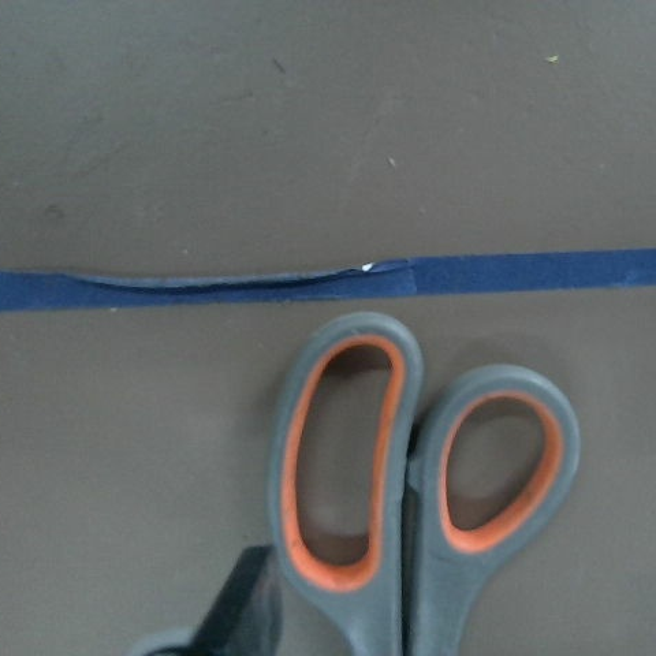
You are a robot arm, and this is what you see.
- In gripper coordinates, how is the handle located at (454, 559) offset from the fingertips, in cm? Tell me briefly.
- You'd move 0.3cm to the left, 0.2cm down and 0.4cm forward.
